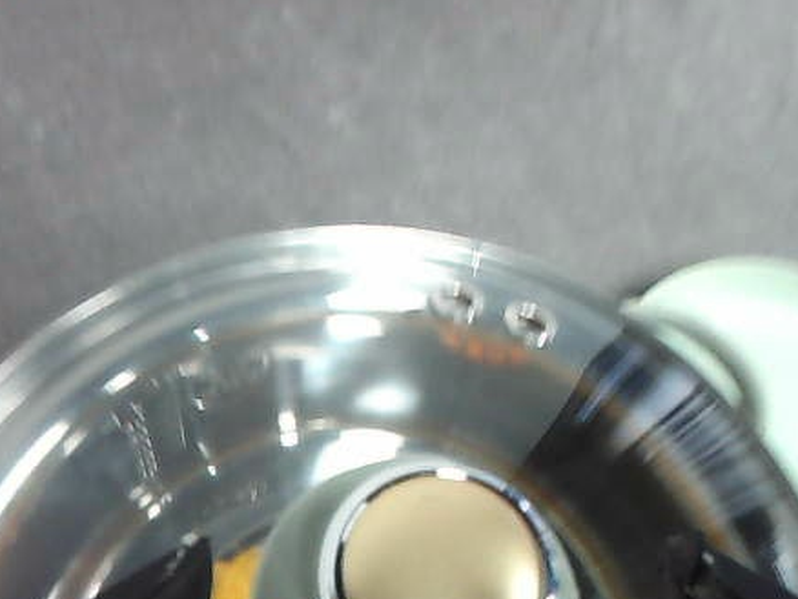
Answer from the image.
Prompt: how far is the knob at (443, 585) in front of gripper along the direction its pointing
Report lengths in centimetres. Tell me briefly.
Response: The gripper's remaining advance to be level with the knob at (443, 585) is 1.9 cm.

